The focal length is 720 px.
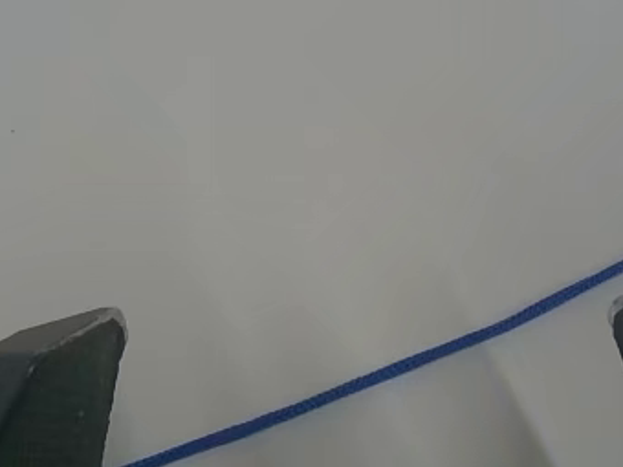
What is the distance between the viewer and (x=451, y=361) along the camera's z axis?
14.6cm

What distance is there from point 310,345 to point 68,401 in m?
0.075

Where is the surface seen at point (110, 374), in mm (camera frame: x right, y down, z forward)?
(-26, 18, 94)

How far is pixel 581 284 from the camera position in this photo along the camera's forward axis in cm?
15.2

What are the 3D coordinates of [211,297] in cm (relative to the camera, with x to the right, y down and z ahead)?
(-2.1, 1.3, 15.2)

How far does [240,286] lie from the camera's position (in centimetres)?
15.4

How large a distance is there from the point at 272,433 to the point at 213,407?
1.2 cm

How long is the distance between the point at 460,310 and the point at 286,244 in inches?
1.57

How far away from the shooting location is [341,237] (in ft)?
0.528

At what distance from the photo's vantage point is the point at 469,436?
0.447ft

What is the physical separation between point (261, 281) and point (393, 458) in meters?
0.046

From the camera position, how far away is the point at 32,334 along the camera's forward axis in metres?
0.082

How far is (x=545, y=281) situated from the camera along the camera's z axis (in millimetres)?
156

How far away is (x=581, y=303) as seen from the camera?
0.500 ft

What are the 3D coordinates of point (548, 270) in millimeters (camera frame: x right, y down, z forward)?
(52, 8, 158)

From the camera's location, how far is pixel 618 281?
0.511 ft
